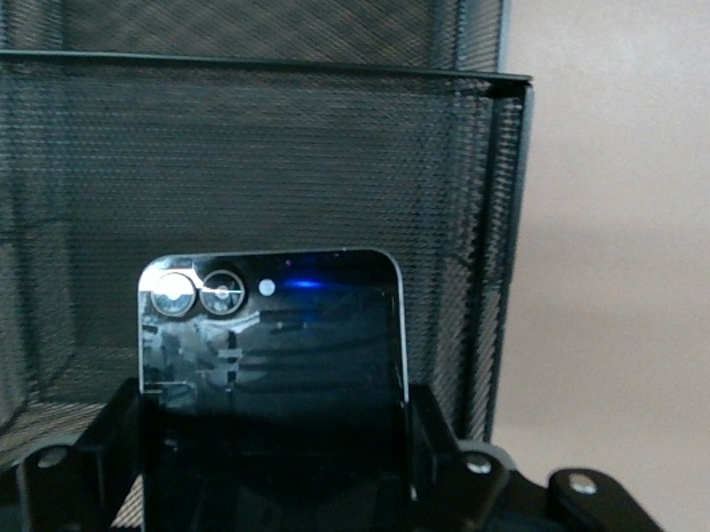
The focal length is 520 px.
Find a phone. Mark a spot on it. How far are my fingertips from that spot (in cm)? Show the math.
Where the fingertips would meet: pixel (282, 401), depth ≈ 16.4 cm
Phone: pixel (274, 352), depth ≈ 14.4 cm
Forward = object depth − fingertip depth = 14.4 − 16.4 = -2.0 cm
Right of the fingertips ≈ -0.1 cm
Down from the fingertips ≈ -2.1 cm
Distance = √(forward² + right² + down²) = √((-2.0)² + (-0.1)² + (-2.1)²) = 2.9 cm
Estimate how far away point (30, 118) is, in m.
0.289
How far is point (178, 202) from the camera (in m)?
0.338
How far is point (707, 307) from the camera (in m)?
0.380
